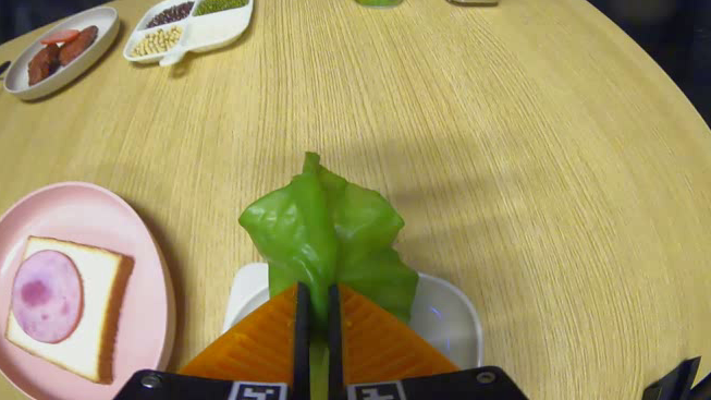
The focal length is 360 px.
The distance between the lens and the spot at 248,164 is 24.9 cm.
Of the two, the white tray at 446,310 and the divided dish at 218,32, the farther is the divided dish.
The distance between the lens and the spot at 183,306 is 19.5 cm.
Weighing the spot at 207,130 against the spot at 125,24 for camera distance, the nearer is the spot at 207,130.
